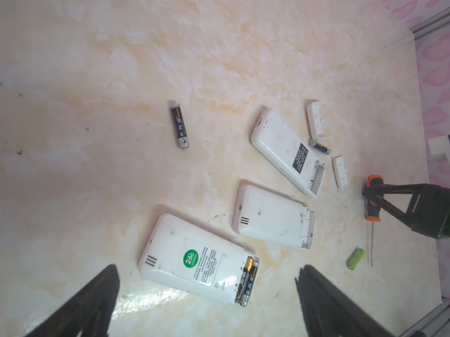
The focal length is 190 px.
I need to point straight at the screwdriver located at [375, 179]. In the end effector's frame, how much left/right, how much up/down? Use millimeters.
right by 306, down by 81
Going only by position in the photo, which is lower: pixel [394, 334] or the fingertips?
pixel [394, 334]
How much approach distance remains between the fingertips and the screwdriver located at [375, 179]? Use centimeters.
23.0
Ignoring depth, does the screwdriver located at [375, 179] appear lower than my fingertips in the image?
no
